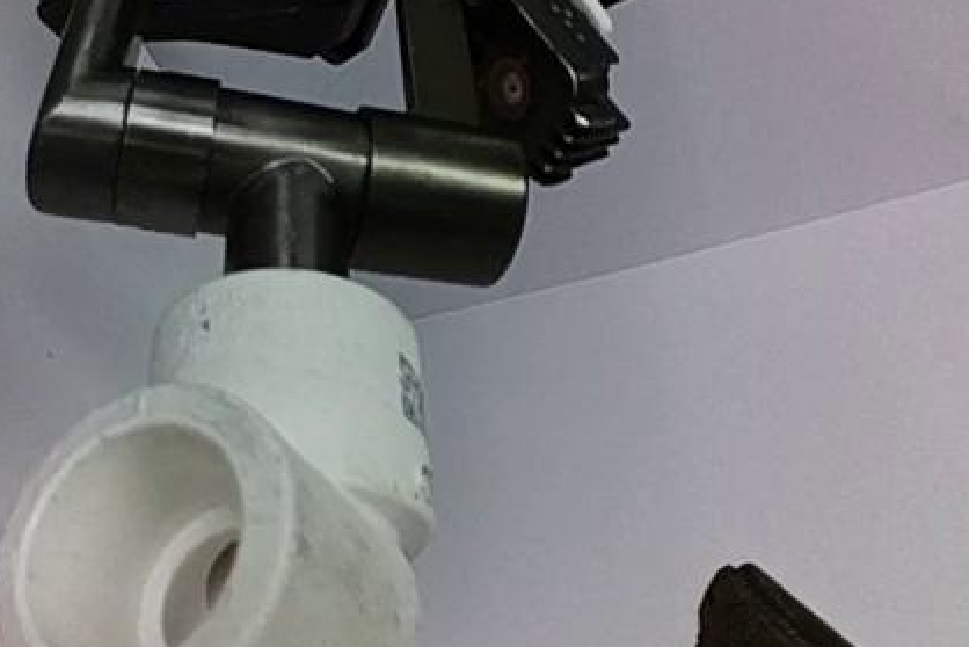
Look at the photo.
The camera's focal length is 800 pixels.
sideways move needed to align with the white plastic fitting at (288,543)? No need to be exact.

left by 1 cm

